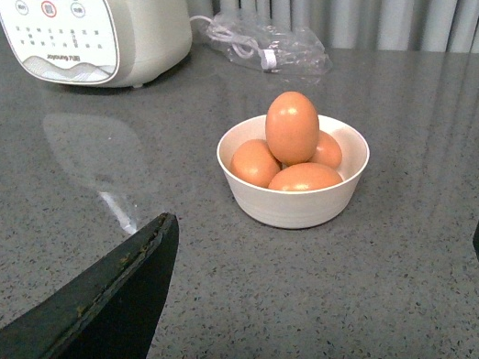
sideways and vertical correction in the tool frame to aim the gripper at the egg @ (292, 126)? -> 0.7 cm left, 5.4 cm down
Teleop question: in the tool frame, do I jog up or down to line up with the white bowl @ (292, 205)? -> Down
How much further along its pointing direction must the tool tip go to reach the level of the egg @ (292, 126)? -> About 16.3 cm
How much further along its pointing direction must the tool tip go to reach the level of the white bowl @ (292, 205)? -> About 11.8 cm
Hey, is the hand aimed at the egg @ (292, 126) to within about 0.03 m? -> No
